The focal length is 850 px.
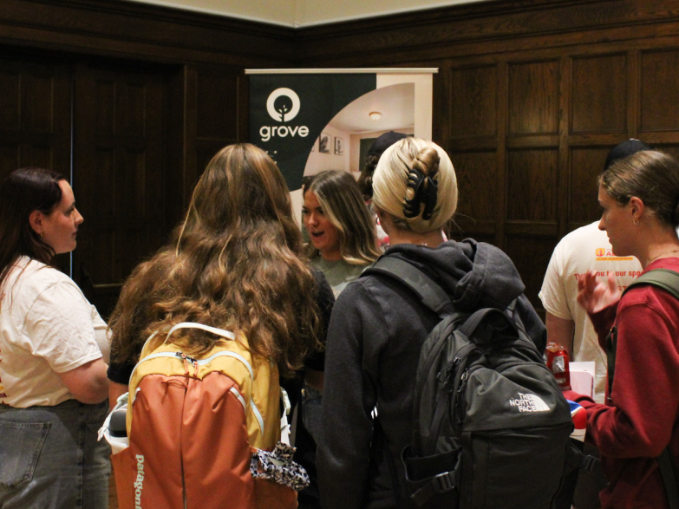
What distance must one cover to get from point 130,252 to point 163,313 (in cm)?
512

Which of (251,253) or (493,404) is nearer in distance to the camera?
(493,404)

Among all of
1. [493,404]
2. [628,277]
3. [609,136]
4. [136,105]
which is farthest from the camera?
[136,105]

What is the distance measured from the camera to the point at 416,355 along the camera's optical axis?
1.53 metres

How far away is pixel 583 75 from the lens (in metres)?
5.70

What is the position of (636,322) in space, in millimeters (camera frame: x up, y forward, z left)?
(-138, 1735, -607)

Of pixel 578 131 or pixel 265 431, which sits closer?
pixel 265 431

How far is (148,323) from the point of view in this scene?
1.70 meters

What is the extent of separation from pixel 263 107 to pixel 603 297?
348 cm

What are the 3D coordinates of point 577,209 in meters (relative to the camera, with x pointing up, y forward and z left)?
(0.30, 5.72, -1.61)

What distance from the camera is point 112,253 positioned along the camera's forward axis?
6540 mm

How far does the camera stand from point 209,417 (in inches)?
59.2

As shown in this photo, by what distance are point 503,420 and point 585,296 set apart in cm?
126

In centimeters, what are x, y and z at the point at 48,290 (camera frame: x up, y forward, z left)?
(-9, 216, 73)

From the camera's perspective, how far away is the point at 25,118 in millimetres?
6137

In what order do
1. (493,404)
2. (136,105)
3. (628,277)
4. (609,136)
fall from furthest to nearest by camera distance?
(136,105)
(609,136)
(628,277)
(493,404)

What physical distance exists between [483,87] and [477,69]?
0.14m

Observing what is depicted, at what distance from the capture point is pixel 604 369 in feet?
9.38

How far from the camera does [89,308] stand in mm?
2266

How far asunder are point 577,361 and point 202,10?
15.2 ft

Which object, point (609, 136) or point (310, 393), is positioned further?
point (609, 136)

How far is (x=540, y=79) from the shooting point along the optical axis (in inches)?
232

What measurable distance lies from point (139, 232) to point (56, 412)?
15.1ft
